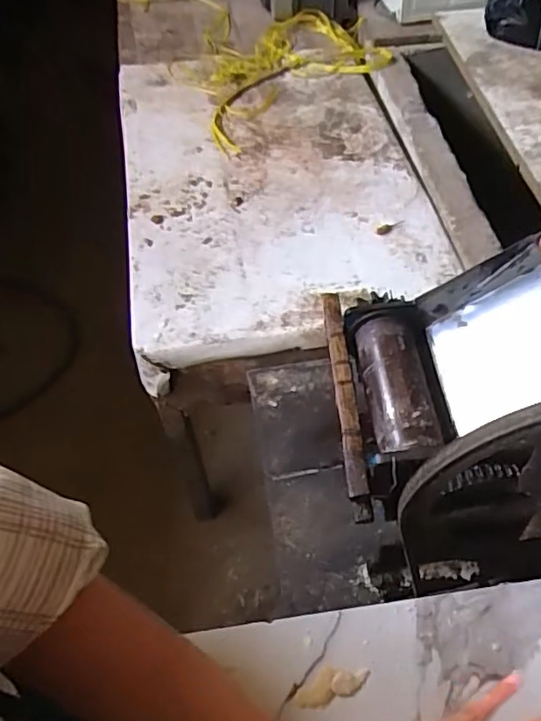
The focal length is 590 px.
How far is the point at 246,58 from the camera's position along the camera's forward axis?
145.2 centimetres

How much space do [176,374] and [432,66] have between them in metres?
1.026

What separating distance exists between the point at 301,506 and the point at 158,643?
38.9cm

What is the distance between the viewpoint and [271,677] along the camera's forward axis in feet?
1.250

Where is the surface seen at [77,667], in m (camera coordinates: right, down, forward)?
(-0.111, 0.181, 0.352)

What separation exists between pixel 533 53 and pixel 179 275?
0.974 m

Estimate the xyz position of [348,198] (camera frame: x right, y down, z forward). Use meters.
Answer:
(0.153, -0.300, 1.112)

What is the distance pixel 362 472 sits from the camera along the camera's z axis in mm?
470

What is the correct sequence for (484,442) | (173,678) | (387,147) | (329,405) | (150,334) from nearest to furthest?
1. (173,678)
2. (484,442)
3. (329,405)
4. (150,334)
5. (387,147)

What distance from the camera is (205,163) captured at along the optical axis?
120.9cm

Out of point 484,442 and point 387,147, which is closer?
point 484,442

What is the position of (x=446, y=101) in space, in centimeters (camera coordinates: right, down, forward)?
(43.5, -62.7, 143.8)

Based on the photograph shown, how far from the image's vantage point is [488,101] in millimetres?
1211

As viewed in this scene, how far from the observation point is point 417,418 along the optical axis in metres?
0.484

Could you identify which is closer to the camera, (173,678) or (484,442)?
(173,678)

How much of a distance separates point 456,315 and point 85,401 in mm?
1257

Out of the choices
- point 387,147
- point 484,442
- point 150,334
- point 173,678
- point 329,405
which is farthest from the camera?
point 387,147

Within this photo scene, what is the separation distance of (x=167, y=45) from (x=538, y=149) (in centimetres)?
92.4

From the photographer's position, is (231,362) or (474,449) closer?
(474,449)

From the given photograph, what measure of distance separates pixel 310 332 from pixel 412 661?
1.935ft

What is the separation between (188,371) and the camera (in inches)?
37.59

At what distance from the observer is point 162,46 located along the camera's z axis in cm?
150.5

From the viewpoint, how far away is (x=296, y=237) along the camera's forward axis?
3.434 feet
